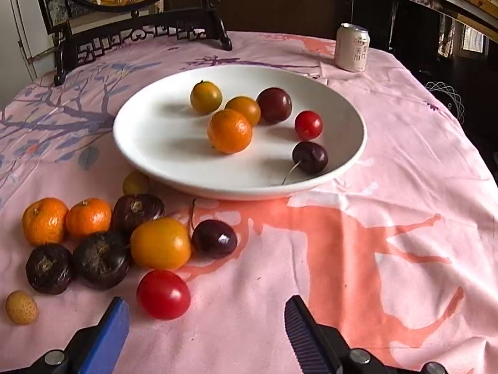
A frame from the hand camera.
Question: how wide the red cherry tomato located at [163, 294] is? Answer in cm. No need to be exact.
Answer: 3 cm

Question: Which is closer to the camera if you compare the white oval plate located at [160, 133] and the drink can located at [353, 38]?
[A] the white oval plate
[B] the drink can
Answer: A

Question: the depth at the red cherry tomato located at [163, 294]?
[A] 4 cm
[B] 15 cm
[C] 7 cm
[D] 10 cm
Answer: B

